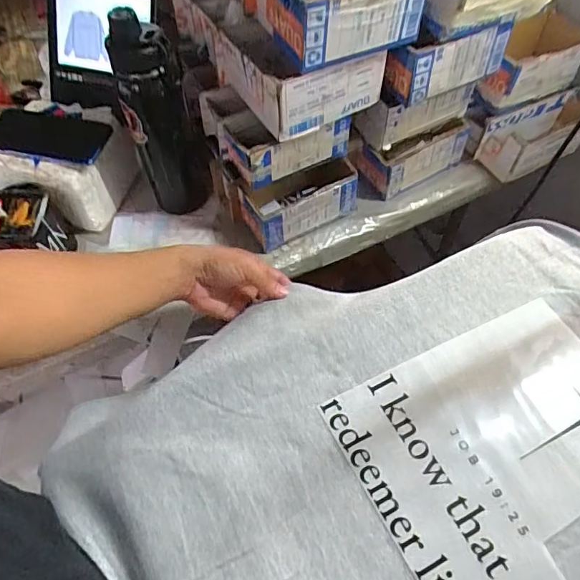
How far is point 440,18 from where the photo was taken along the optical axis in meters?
0.555

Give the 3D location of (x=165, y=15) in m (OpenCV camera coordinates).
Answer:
(-0.183, -0.406, 0.746)

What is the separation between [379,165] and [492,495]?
49.6cm

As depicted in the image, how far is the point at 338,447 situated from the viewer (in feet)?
1.402

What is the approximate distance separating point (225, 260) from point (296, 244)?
213mm

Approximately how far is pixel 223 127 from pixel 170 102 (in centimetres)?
7.4

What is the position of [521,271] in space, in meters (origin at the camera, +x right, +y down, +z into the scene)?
(0.246, -0.019, 0.514)

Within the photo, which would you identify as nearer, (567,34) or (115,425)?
(115,425)

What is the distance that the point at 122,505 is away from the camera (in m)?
0.405

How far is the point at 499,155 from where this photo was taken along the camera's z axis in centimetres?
74.2

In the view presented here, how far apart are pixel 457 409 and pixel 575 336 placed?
5.77 inches

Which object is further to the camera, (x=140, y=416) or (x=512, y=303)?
(x=512, y=303)

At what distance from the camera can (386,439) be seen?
42.7 centimetres

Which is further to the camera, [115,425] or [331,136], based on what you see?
[331,136]

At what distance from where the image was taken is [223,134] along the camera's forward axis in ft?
2.174

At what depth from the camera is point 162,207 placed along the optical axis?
0.820 metres

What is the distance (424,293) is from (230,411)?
0.231m

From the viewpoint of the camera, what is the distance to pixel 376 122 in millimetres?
667

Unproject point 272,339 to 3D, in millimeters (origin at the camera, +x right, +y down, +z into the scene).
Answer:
(-17, 50, 483)

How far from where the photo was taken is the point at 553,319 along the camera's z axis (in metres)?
0.485

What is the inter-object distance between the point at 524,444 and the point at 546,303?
0.153 meters

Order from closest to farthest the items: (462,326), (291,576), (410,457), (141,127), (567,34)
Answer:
(291,576)
(410,457)
(462,326)
(141,127)
(567,34)

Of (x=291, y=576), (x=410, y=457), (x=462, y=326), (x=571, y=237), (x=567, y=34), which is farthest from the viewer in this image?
(x=567, y=34)
